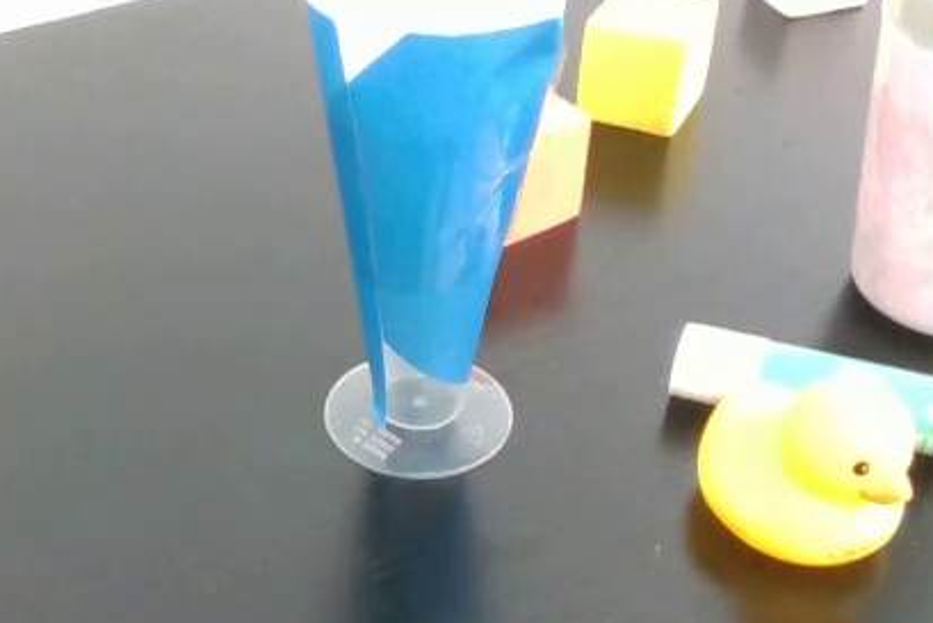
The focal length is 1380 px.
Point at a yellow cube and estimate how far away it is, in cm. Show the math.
Location: (648, 37)
Opposite edges: (582, 47), (705, 69)
Apparent size = sqrt((705 - 582)^2 + (69 - 47)^2) = 125 px
True size ≈ 4.6 cm
Depth = focal length * true size / apparent size = 1380 * 4.6 / 125 = 50.8 cm
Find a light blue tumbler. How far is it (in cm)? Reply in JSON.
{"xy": [436, 21], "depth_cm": 28.6}
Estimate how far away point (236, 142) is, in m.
0.52
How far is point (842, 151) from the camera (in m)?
0.49
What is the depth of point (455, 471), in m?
0.37
